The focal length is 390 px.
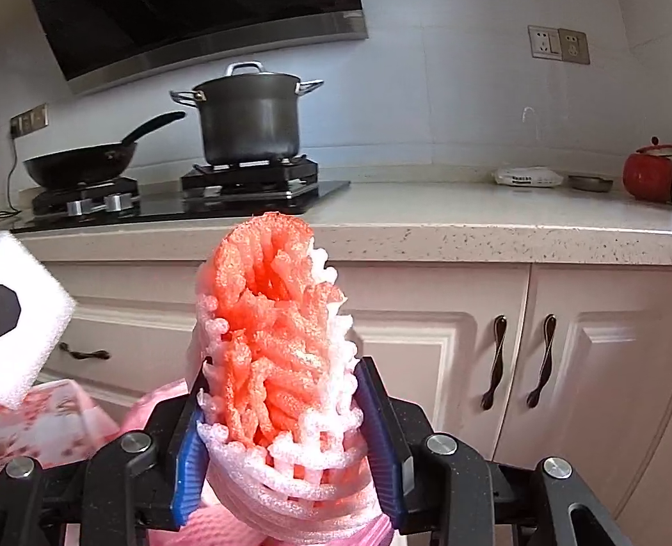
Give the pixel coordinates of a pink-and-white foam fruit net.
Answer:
(278, 354)

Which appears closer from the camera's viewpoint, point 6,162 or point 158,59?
point 158,59

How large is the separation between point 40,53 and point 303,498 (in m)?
1.683

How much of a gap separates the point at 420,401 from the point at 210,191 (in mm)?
503

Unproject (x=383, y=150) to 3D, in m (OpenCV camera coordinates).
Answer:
(0.124, -0.303, 0.952)

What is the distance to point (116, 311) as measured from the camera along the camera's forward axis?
1.772 ft

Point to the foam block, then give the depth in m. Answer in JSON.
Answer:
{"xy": [38, 315], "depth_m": 0.139}

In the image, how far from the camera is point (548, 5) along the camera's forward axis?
75.0cm

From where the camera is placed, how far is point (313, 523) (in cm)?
9.2

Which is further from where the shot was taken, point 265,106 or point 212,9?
point 212,9

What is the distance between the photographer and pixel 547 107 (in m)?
0.840

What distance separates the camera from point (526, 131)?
34.25 inches

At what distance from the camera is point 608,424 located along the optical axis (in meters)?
0.451

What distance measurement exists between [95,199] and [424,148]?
2.566 ft

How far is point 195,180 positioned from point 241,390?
2.145 feet

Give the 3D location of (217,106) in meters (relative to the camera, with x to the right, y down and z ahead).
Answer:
(-0.202, -0.295, 0.631)

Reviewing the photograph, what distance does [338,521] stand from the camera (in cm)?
9.5

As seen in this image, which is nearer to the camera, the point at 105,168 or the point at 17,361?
the point at 17,361

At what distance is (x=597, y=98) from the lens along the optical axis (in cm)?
80.1
